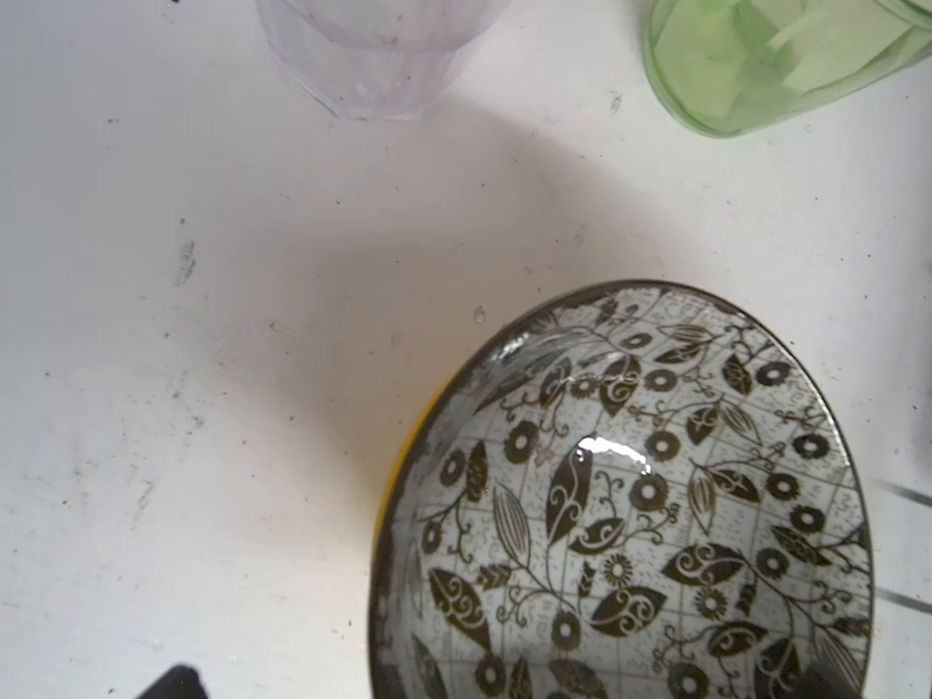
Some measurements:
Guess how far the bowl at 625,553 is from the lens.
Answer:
approximately 17.1 cm
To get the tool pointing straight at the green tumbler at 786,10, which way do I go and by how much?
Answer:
8.1 cm right / 9.1 cm up
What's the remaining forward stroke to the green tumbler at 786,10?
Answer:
approximately 12.0 cm
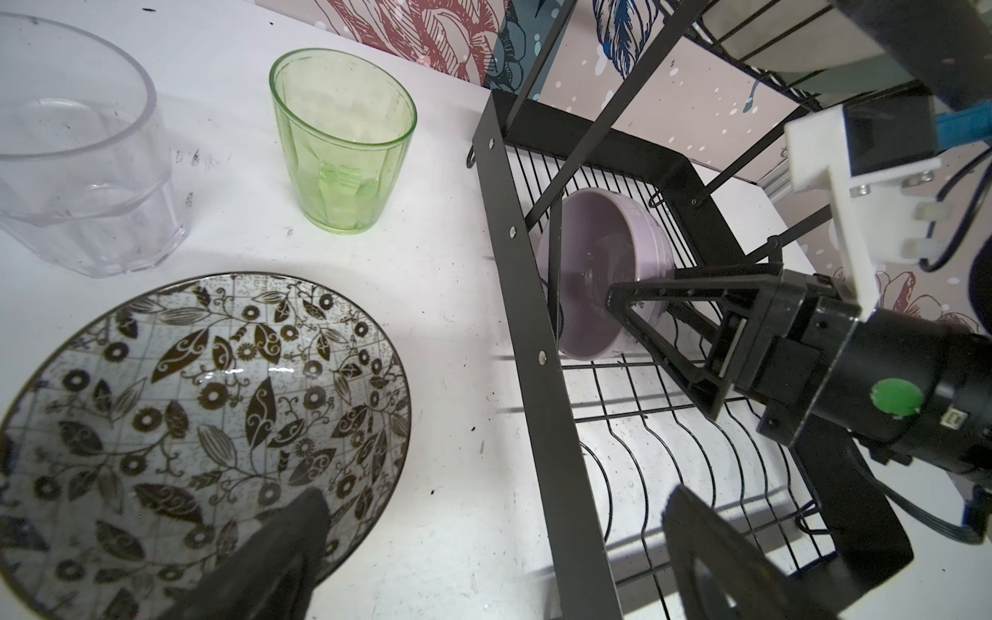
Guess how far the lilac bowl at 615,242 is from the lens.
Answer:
approximately 25.9 cm
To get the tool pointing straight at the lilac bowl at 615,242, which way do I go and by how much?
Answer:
9.3 cm right / 0.9 cm up
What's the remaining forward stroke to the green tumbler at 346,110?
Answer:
approximately 22.9 cm
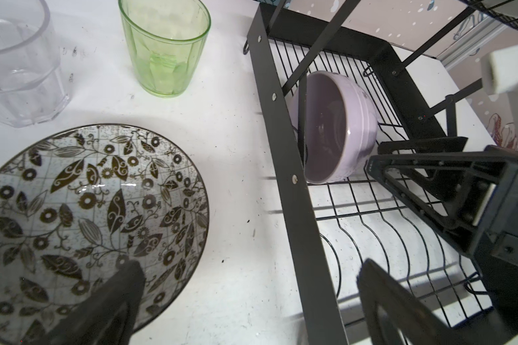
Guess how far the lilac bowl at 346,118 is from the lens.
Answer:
approximately 19.4 cm
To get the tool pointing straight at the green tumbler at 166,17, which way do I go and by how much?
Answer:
9.2 cm left / 9.3 cm up
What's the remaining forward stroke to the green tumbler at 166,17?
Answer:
approximately 22.9 cm
